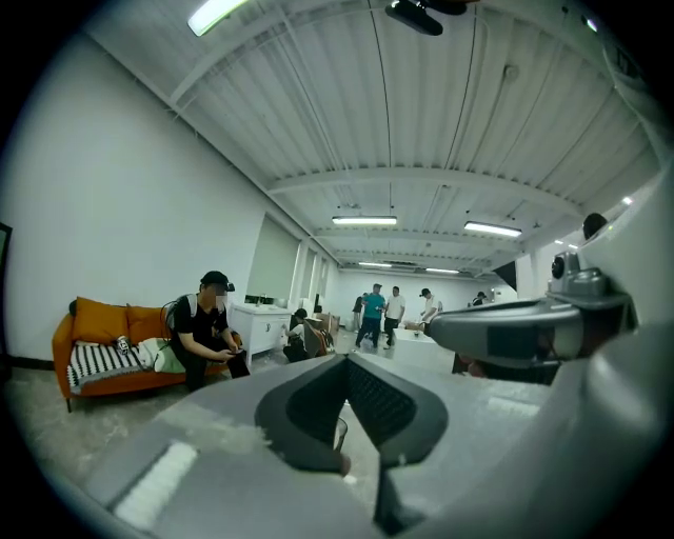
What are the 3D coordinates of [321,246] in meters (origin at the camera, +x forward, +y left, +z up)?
(4.499, 0.543, 0.827)

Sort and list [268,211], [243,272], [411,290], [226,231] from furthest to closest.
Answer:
[411,290]
[268,211]
[243,272]
[226,231]

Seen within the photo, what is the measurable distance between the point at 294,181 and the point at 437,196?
2.153 meters

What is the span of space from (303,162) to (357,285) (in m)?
3.712

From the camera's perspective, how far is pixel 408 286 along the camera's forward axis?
4558 mm

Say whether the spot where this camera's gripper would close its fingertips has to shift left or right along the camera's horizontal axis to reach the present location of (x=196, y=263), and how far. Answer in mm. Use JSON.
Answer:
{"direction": "left", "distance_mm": 1701}

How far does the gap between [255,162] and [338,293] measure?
402.2 centimetres

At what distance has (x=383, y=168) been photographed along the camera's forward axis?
1748mm

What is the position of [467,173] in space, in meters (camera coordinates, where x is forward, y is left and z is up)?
(1.433, -1.552, 1.260)

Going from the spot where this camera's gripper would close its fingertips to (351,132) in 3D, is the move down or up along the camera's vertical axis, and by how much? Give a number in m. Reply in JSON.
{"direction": "up", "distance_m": 1.597}

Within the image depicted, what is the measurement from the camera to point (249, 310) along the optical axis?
6.357ft

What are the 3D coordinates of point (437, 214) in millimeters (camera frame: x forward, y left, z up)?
(2444, -1714, 1087)

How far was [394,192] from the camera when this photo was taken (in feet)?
7.110

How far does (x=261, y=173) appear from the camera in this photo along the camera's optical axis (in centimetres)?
202.2

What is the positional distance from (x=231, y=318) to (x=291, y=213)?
213.7 centimetres

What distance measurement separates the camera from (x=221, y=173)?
1572 mm

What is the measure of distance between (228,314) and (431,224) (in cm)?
384.5

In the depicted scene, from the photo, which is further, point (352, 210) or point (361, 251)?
point (361, 251)

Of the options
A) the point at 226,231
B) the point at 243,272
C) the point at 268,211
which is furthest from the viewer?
the point at 268,211

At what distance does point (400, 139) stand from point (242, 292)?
2.898 m

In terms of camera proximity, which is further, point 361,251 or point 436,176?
point 361,251

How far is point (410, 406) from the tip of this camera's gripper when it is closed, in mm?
60

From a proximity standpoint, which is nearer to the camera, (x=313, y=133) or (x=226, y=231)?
(x=313, y=133)

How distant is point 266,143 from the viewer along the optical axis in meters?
1.526

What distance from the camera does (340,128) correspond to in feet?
4.354

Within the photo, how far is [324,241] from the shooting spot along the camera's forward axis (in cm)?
434.6

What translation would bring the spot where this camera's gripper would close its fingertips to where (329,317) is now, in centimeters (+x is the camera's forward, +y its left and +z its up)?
(403.3, 31.4, -107.1)
